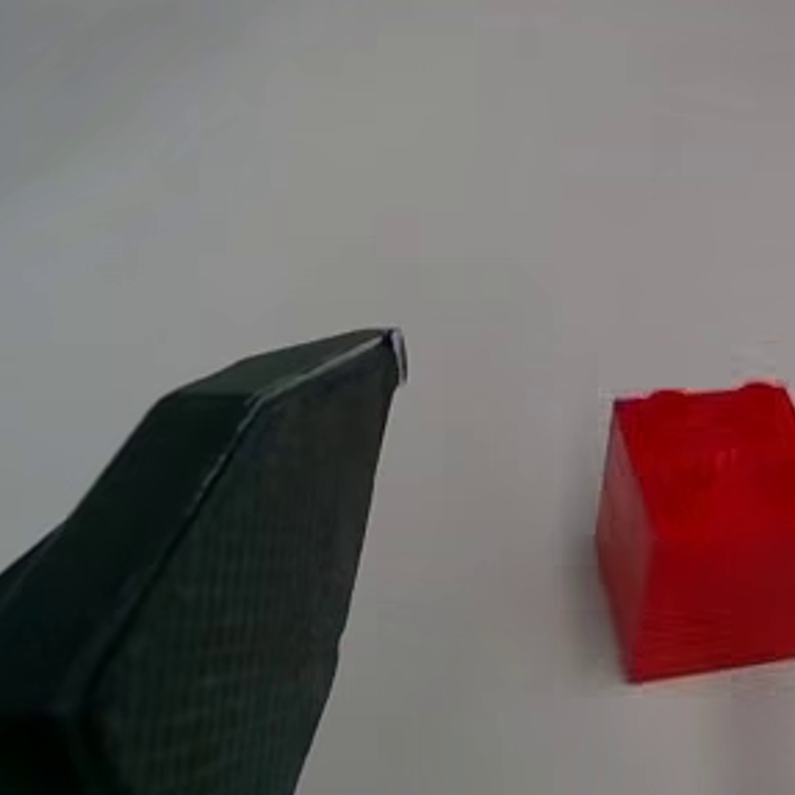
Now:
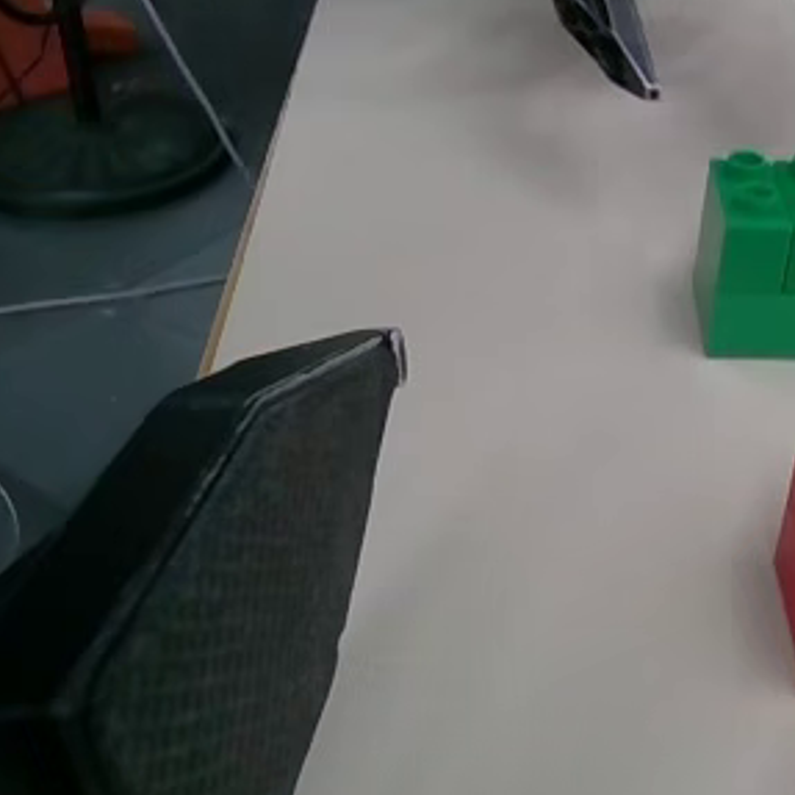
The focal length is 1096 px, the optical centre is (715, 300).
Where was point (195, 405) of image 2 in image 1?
on the gripper
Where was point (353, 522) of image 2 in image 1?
on the gripper
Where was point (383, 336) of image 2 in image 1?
on the gripper
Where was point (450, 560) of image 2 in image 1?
out of view
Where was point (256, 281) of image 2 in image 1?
out of view
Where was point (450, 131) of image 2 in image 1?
out of view
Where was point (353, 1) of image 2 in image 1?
out of view
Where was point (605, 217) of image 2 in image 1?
out of view
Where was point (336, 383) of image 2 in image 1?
on the gripper
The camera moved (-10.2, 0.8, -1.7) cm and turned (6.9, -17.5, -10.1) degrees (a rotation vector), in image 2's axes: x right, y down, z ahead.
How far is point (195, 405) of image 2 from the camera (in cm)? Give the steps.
In image 1: it moves with the camera, so can't triangulate
Estimated depth ≈ 7.5 cm
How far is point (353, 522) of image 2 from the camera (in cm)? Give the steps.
In image 1: it moves with the camera, so can't triangulate
Estimated depth ≈ 9.1 cm
